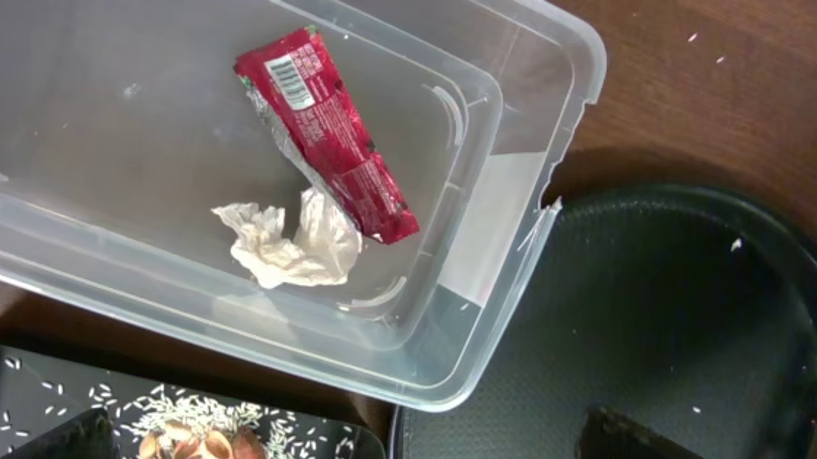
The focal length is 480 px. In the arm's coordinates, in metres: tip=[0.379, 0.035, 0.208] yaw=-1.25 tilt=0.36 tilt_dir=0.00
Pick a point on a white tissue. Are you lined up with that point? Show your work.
White tissue: at (309, 262)
Spot straight below the gripper: (311, 285)
Offset right in the picture ≈ -0.001 m
Offset up in the picture ≈ 0.014 m
Picture right, in the arm's axes = (cos(yaw), sin(yaw)) = (cos(-1.25), sin(-1.25)) = (0.315, -0.949)
Picture up, in the arm's axes = (-sin(yaw), cos(yaw)) = (0.949, 0.315)
Move = offset right * picture right + offset up * picture up = -0.001 * (0.315, -0.949) + 0.014 * (0.949, 0.315) = (0.013, 0.005) m
Target = tip + move = (0.379, 0.035) + (0.013, 0.005) = (0.392, 0.040) m
Distance to move = sqrt(0.013^2 + 0.005^2) = 0.014 m
Lined up (within 0.02 m)? 0.014 < 0.02, so yes
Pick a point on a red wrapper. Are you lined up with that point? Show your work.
Red wrapper: at (285, 70)
Spot straight below the gripper: (311, 285)
Offset right in the picture ≈ -0.014 m
Offset up in the picture ≈ 0.123 m
Picture right, in the arm's axes = (cos(yaw), sin(yaw)) = (cos(-1.25), sin(-1.25)) = (0.315, -0.949)
Picture up, in the arm's axes = (-sin(yaw), cos(yaw)) = (0.949, 0.315)
Move = offset right * picture right + offset up * picture up = -0.014 * (0.315, -0.949) + 0.123 * (0.949, 0.315) = (0.112, 0.052) m
Target = tip + move = (0.379, 0.035) + (0.112, 0.052) = (0.491, 0.087) m
Distance to move = sqrt(0.112^2 + 0.052^2) = 0.123 m
Lined up (within 0.02 m)? 0.123 >= 0.02, so no
